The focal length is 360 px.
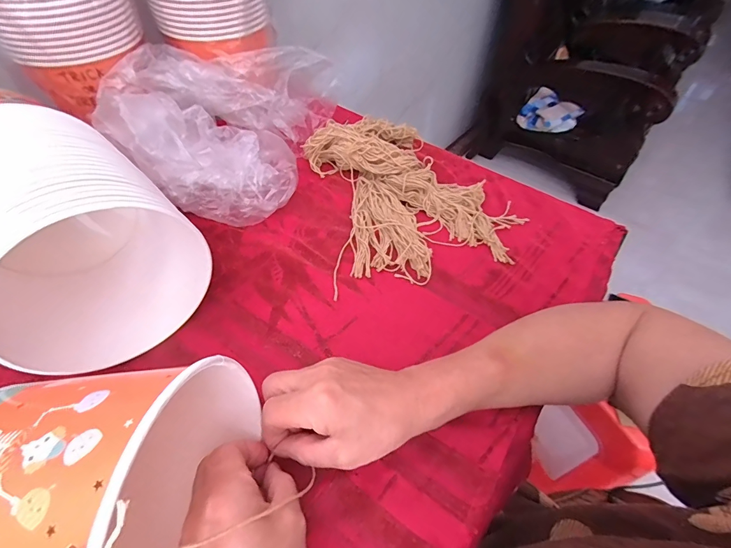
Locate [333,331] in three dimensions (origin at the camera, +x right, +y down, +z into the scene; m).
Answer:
(-0.033, 0.059, 0.368)

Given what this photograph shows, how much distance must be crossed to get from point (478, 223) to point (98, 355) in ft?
1.422

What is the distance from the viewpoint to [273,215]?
0.474 meters

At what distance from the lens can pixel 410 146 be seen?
58.3 centimetres

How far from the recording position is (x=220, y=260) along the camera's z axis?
1.403ft

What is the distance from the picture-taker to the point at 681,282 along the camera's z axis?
1.564 m

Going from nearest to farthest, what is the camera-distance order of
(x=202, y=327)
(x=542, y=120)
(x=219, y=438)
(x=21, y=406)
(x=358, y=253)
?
(x=21, y=406) < (x=219, y=438) < (x=202, y=327) < (x=358, y=253) < (x=542, y=120)

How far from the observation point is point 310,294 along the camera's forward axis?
398mm

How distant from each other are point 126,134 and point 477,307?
0.414 metres

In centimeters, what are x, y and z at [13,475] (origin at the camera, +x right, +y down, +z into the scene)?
(-15.7, 9.0, 16.0)

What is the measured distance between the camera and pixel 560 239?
0.450 m

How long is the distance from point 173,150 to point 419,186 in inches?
11.44

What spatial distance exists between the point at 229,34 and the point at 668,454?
0.663 metres

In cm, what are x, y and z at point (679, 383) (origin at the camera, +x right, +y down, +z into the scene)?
(21.5, 7.5, 24.6)

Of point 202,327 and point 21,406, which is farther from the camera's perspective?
point 202,327

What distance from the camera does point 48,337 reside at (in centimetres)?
33.9

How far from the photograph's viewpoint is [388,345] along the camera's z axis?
36.1 centimetres

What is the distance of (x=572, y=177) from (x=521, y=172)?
10.67 inches

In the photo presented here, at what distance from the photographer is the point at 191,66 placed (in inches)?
17.86

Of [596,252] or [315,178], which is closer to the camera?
[596,252]

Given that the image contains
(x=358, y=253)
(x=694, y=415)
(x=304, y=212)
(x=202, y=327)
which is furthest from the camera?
(x=304, y=212)

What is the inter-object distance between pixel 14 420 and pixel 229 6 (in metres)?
0.532

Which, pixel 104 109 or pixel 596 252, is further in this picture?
pixel 596 252
